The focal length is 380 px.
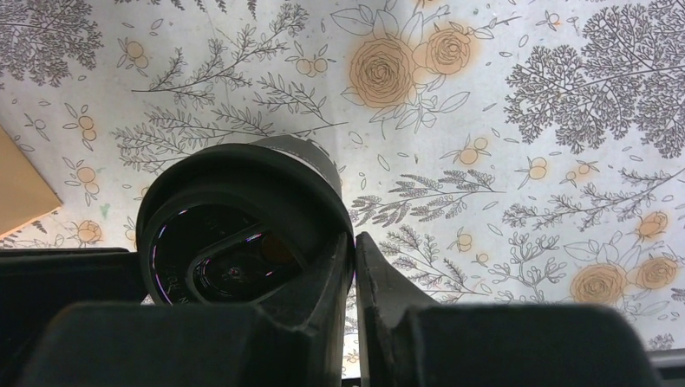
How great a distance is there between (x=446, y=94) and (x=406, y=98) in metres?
0.025

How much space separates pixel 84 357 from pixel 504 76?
0.809ft

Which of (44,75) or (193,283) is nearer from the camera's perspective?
(193,283)

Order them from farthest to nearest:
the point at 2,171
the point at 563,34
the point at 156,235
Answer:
the point at 2,171
the point at 563,34
the point at 156,235

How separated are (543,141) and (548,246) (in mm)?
77

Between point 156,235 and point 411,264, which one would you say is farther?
point 411,264

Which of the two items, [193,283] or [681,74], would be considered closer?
[193,283]

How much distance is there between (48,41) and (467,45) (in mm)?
259

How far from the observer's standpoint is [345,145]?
0.247 m

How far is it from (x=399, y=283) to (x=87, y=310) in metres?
0.070

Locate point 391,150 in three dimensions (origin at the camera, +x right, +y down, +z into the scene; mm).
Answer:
(32, -29, 246)

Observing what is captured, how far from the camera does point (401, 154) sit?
24.7 cm

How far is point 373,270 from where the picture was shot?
103mm

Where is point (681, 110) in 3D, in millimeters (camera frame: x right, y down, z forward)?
(214, -53, 228)

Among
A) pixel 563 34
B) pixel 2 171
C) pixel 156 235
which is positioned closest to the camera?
pixel 156 235

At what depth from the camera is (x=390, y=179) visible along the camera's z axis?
0.830 ft

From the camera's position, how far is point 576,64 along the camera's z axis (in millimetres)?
223

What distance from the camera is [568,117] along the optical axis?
23.3 cm

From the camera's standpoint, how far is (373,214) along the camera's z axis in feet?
0.859

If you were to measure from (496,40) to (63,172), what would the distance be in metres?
0.300

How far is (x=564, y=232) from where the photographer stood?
25.8 centimetres

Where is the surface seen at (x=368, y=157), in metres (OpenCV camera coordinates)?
(0.018, -0.024, 0.249)

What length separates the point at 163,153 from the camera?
0.841ft
